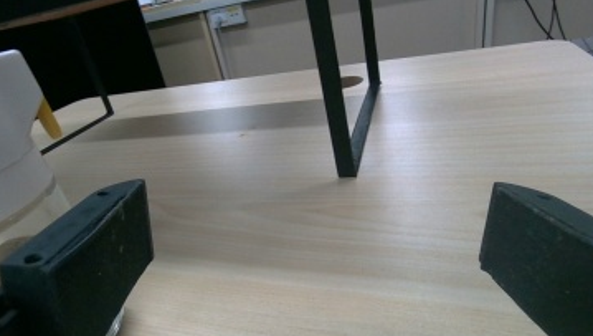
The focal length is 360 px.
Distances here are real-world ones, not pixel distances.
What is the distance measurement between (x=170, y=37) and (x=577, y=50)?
5.501 feet

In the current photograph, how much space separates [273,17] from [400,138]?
1347 millimetres

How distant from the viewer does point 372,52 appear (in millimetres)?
479

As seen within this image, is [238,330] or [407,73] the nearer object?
[238,330]

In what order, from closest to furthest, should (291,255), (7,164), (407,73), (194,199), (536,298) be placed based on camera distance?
(536,298) → (7,164) → (291,255) → (194,199) → (407,73)

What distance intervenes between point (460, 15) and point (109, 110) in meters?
1.264

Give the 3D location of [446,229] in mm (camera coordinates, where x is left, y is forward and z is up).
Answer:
(-93, 227, -38)

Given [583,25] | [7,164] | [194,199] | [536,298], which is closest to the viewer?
[536,298]

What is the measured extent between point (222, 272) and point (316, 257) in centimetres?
6.1

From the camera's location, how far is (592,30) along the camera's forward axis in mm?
1316

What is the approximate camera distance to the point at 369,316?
0.180 meters

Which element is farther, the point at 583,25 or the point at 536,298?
the point at 583,25

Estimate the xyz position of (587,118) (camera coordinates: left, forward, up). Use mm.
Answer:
(-251, 319, 43)

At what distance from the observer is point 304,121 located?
43.8 centimetres

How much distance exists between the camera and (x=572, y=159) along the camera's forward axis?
0.886ft

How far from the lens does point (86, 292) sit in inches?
2.53

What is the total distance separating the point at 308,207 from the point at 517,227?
19.8 centimetres

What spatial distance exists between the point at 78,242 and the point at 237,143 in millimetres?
357

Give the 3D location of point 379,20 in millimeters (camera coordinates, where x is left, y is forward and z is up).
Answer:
(-322, 1420, 576)

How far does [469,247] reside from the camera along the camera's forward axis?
8.28 inches

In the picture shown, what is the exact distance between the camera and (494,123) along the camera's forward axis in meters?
0.343

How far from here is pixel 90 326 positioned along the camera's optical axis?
0.215 feet

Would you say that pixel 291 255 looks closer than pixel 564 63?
Yes
